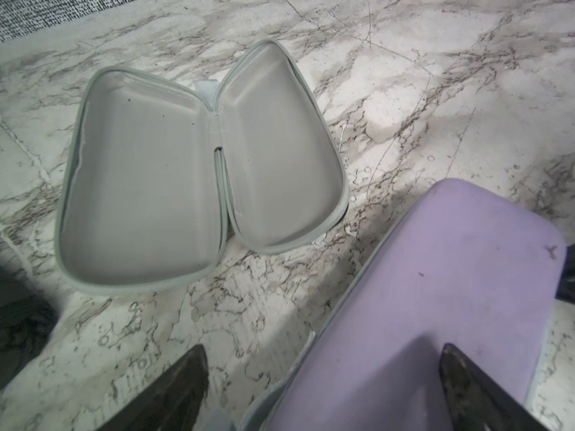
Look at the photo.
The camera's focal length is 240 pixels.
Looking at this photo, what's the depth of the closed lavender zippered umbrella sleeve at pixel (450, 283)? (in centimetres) 10 centimetres, roughly.
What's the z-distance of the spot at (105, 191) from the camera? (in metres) The camera is 0.17 metres from the spot at (105, 191).
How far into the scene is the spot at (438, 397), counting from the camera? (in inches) The depth is 3 inches.
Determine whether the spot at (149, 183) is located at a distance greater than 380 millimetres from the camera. No.
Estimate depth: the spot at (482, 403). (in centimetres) The depth is 6 centimetres.
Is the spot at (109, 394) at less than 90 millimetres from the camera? No.
